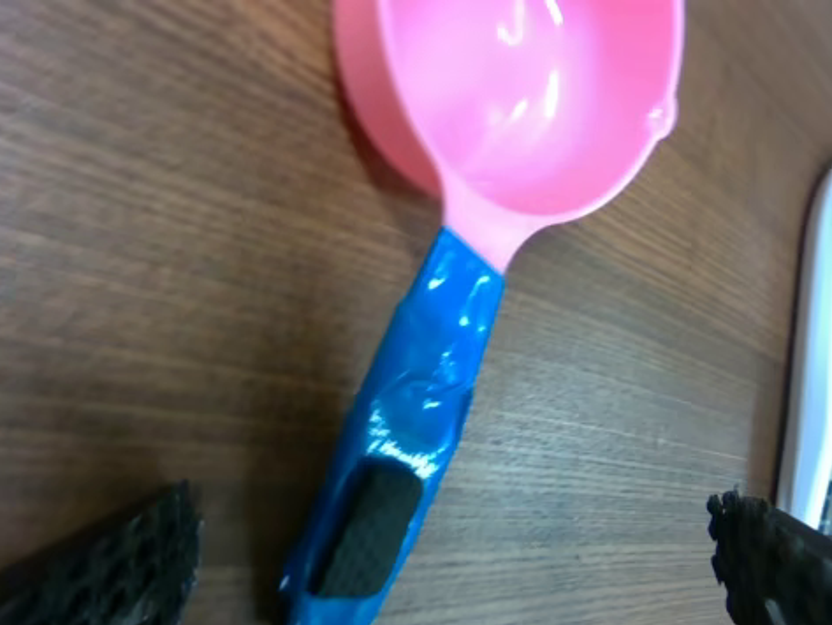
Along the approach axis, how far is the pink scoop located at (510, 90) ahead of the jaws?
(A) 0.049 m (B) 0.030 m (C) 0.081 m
C
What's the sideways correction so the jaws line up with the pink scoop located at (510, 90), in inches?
Right by 0.4 in.
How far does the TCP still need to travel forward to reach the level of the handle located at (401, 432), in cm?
1.1 cm.
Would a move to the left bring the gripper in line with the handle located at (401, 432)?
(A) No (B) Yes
B
